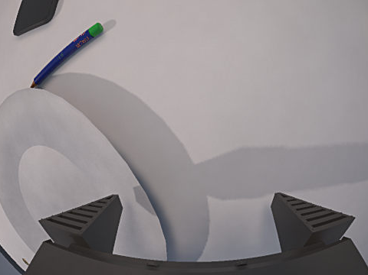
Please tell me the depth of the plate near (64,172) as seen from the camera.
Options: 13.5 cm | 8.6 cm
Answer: 13.5 cm
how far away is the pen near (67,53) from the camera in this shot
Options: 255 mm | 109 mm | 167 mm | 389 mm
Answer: 109 mm
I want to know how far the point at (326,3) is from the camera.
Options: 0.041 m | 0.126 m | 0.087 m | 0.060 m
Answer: 0.087 m
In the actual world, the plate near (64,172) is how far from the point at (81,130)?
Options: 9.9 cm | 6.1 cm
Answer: 6.1 cm
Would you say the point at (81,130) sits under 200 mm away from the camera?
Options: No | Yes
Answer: Yes
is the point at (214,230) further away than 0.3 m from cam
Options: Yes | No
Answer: No
